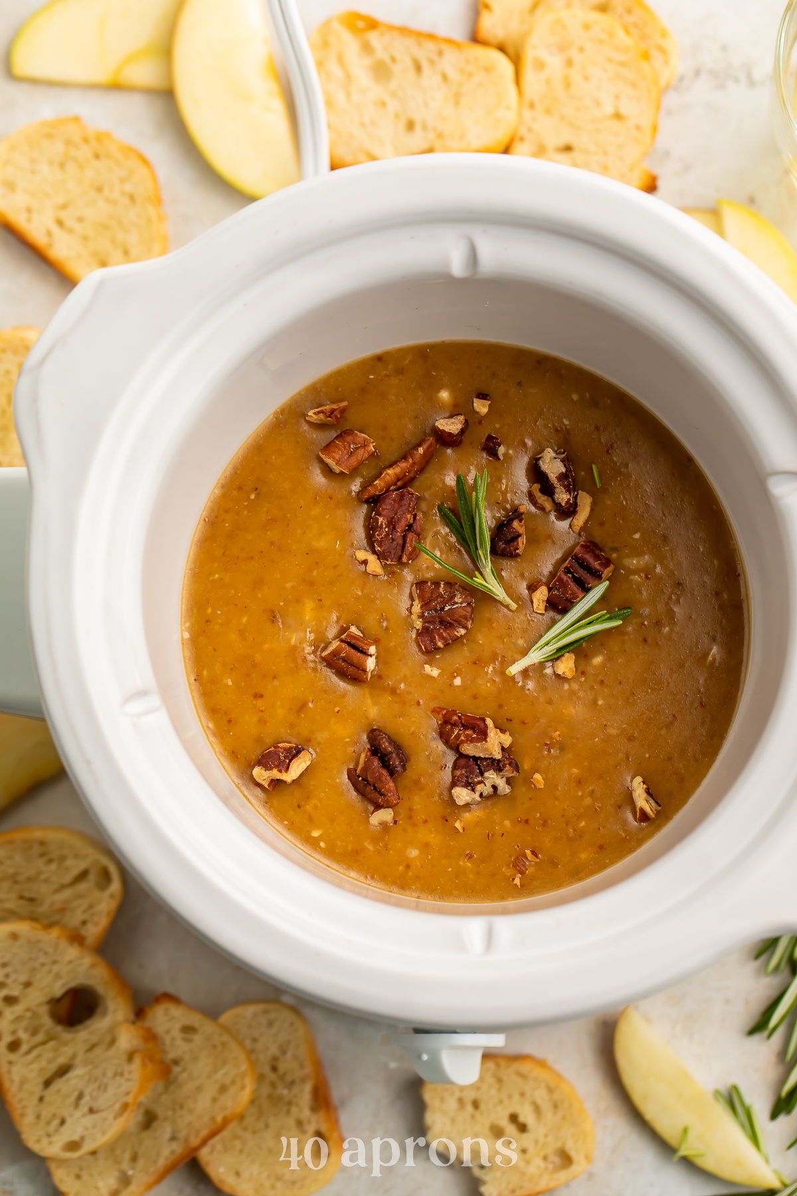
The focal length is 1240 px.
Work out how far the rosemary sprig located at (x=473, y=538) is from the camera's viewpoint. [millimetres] I'd estimate 324 mm.
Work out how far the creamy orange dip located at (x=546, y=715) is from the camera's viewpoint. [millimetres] I'd estimate 328 mm.
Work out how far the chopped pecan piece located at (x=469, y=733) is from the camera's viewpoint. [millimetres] I'd estimate 322 mm.
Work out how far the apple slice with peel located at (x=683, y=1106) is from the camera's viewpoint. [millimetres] I'd estimate 407 mm.
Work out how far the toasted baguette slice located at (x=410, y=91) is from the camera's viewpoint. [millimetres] I'd estimate 416 mm.
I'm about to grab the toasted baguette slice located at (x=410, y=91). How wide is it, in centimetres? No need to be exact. I'd estimate 4 cm.
